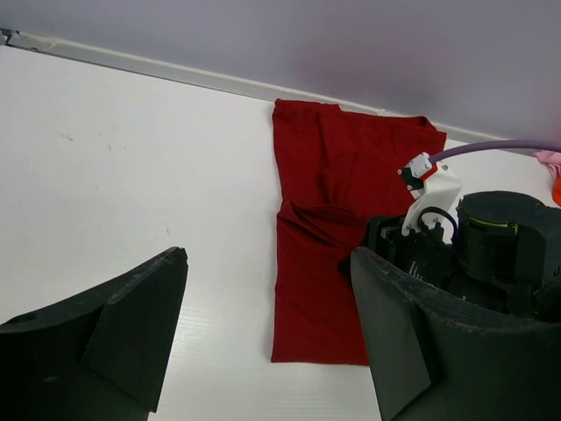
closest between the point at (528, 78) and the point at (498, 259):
The point at (498, 259)
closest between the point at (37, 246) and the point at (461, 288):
The point at (461, 288)
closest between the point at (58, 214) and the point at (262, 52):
The point at (58, 214)
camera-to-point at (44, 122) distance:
451 millimetres
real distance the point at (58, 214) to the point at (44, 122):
137 millimetres
